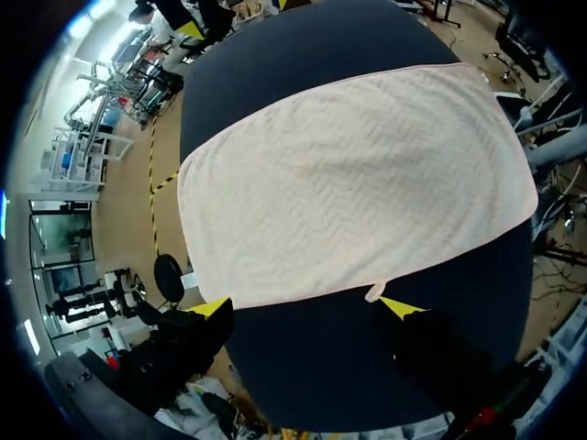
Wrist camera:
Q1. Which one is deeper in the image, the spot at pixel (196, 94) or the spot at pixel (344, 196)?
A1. the spot at pixel (196, 94)

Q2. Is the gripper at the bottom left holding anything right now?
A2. It doesn't appear to be holding anything, though its yellow tip is right by the edge of the towel.

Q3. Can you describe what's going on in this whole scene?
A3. A pale, whitish-pink towel is spread out over a dark surface, with black gripper arms with yellow tips reaching in from the edges. Around it is a bright room that looks like a lab or workshop, with equipment, cables and a tan floor marked with yellow and black striped tape. The view is curved, as if through a fisheye lens.

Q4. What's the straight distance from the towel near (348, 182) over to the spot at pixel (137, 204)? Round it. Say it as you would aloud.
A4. eighty-eight inches

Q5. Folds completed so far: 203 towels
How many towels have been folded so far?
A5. 203 towels have been folded so far.

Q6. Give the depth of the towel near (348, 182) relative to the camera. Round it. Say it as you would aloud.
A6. ten inches

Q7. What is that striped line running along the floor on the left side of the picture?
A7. Yellow and black striped tape

